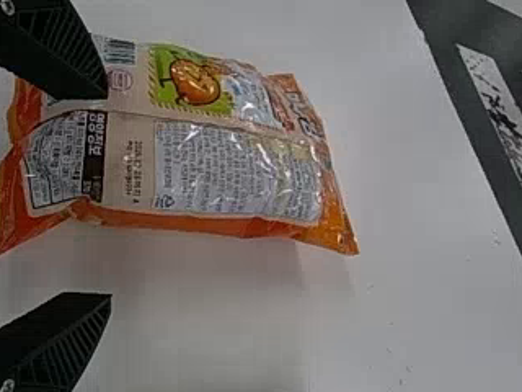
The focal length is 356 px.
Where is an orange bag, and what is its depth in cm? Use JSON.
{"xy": [217, 172], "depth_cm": 20.5}
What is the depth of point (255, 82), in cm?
25.3
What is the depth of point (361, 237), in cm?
31.4
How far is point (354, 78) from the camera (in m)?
0.42
